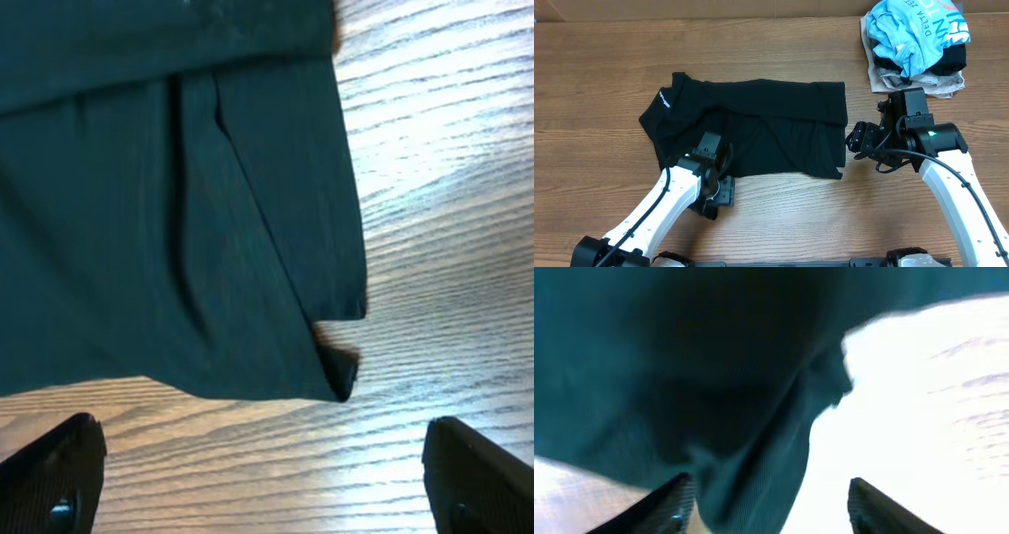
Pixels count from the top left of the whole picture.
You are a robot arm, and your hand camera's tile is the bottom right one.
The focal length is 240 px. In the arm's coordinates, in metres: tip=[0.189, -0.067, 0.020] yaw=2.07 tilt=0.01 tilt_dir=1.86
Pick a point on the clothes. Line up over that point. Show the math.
Clothes: pixel (682, 363)
Going straight down, the gripper lands at: (770, 452)
Error right in the picture: about -0.038 m
Error up in the picture: about 0.041 m
Picture right, in the arm's axes = (cos(yaw), sin(yaw)) = (cos(2.07), sin(2.07)) = (-0.479, 0.878)
Picture up, in the arm's axes = (-sin(yaw), cos(yaw)) = (-0.878, -0.479)
Move = error right * picture right + error up * picture up = -0.038 * (-0.479, 0.878) + 0.041 * (-0.878, -0.479) = (-0.018, -0.053) m
Target = tip + move = (0.189, -0.067) + (-0.018, -0.053) = (0.171, -0.120) m
Distance to move = sqrt((-0.018)^2 + (-0.053)^2) = 0.056 m
Lined up already (within 0.02 m)? 0.056 >= 0.02, so no
